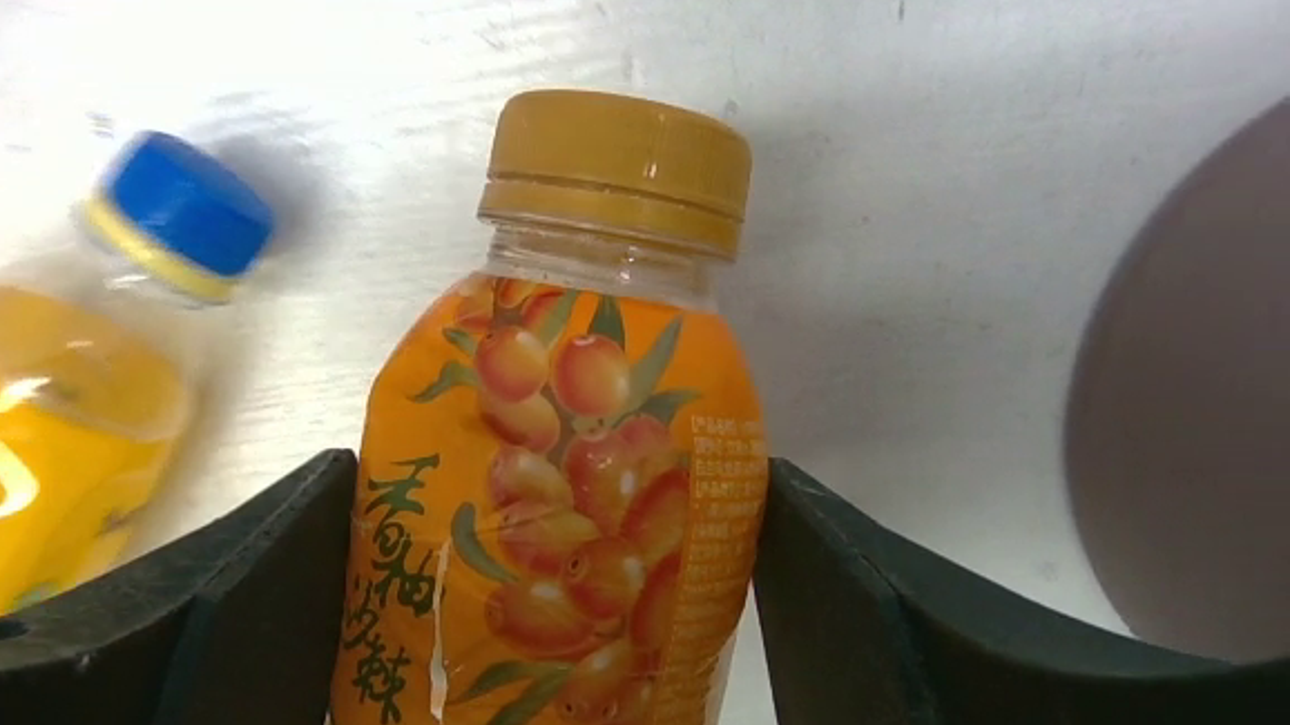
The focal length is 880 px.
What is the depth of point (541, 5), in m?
0.174
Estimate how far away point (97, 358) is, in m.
0.168
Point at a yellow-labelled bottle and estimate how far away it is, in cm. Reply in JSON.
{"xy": [563, 474], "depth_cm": 11.5}
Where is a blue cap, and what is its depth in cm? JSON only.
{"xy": [166, 188], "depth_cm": 15.3}
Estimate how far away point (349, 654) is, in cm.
12.4
